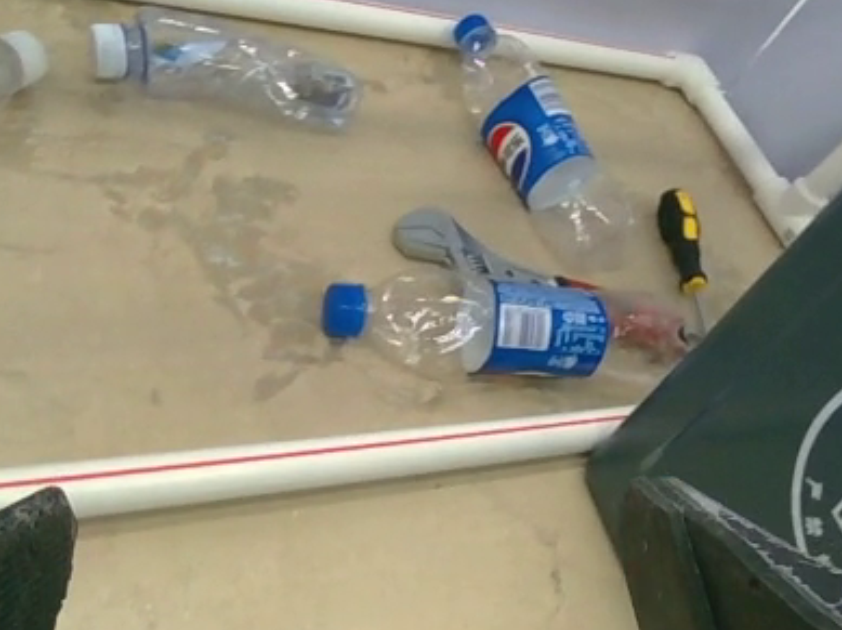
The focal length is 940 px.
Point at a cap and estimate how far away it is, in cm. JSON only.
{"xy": [343, 302], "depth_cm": 53.2}
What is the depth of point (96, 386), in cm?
46.3
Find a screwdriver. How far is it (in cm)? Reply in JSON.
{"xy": [676, 204], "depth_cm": 75.5}
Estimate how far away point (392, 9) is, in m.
0.745
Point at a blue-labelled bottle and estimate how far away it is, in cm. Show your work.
Location: (535, 141)
Opposite edges: (501, 167), (573, 120)
Apparent size = √((573 - 501)² + (167 - 120)²) = 86 px
Actual size ≈ 6.3 cm
Depth = focal length × actual size / apparent size = 940 × 6.3 / 86 = 68.9 cm
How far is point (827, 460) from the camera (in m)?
0.406
